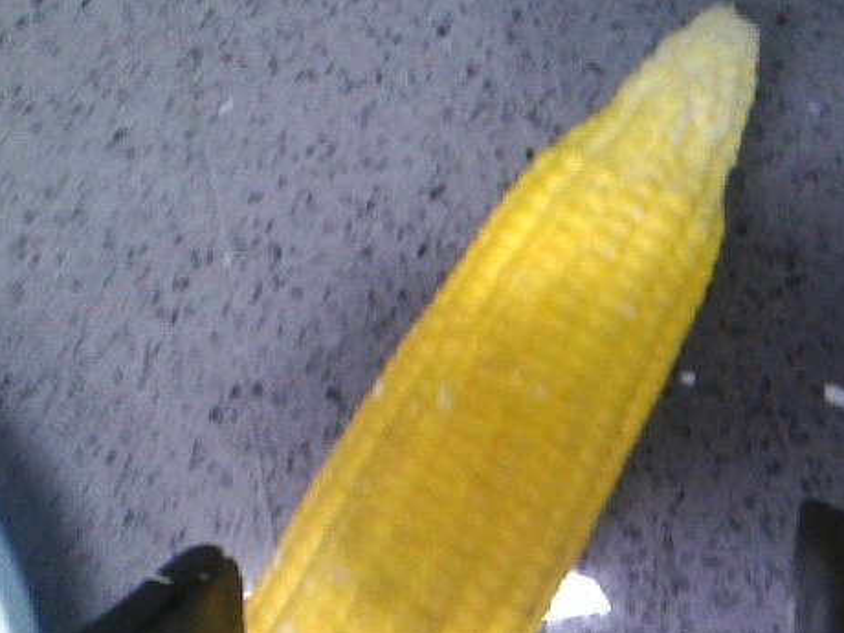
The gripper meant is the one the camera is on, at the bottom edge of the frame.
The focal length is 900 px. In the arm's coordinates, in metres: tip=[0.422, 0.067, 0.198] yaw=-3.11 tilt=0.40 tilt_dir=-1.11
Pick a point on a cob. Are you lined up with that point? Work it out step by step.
Cob: at (503, 433)
Spot straight below the gripper: (566, 546)
Error right in the picture ≈ -0.009 m
Error up in the picture ≈ 0.019 m
Picture right, in the arm's axes = (cos(yaw), sin(yaw)) = (cos(-3.11), sin(-3.11)) = (-1.000, -0.032)
Picture up, in the arm's axes = (-sin(yaw), cos(yaw)) = (0.032, -1.000)
Move = error right × picture right + error up × picture up = -0.009 × (-1.000, -0.032) + 0.019 × (0.032, -1.000) = (0.010, -0.019) m
Goal = tip + move = (0.422, 0.067) + (0.010, -0.019) = (0.432, 0.048) m
Length of the move = √(0.010² + (-0.019)²) = 0.021 m
Lined up (within 0.02 m)? 0.021 ≥ 0.02, so no
